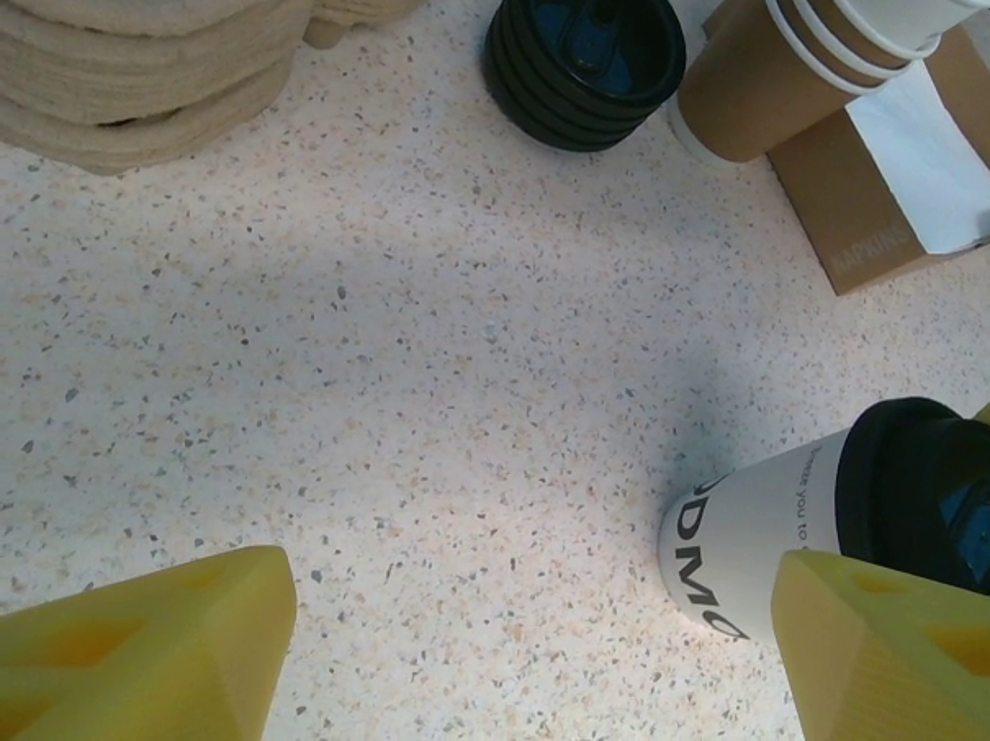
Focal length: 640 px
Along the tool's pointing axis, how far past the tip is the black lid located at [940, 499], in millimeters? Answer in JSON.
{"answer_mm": 70}

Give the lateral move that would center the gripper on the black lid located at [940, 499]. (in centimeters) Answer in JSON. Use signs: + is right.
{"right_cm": 11.2}

